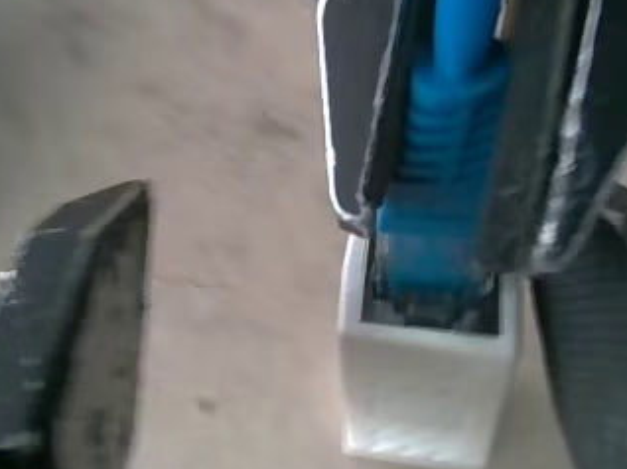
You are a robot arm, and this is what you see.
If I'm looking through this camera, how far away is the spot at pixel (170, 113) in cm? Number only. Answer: 14.9
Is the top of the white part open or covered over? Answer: It has an open, dark rectangular hole in its top.
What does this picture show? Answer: A blurry close-up of dark gripper parts around a blue plug-like piece at the opening of a white, box-shaped part, above a plain beige surface.
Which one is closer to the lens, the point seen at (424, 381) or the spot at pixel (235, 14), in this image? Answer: point seen at (424, 381)
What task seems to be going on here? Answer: Plugging in or unplugging a connector
